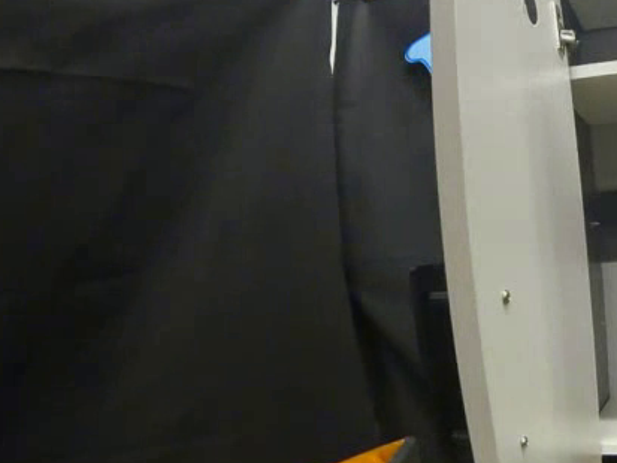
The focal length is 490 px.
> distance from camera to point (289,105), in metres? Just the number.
1.05
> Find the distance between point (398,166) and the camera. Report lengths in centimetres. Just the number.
109
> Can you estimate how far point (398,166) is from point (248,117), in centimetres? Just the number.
37
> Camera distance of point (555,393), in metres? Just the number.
0.28
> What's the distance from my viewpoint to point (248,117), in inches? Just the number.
39
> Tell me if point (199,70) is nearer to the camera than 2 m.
Yes
